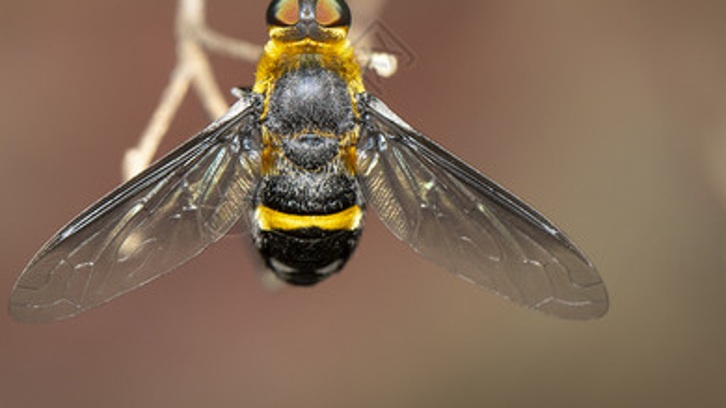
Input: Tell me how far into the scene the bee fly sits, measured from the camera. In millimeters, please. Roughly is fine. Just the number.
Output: 70
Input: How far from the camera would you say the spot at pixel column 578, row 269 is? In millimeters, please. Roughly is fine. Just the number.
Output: 67
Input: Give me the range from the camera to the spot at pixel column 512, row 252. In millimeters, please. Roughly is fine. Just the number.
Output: 68
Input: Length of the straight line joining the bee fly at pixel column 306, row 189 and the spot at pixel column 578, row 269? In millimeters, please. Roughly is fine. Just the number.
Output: 12
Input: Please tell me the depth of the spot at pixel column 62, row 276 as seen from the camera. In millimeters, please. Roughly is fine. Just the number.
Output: 66
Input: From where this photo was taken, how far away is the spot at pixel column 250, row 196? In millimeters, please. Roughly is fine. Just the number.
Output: 71
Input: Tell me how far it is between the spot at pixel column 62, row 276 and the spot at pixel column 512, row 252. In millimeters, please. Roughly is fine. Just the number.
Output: 19
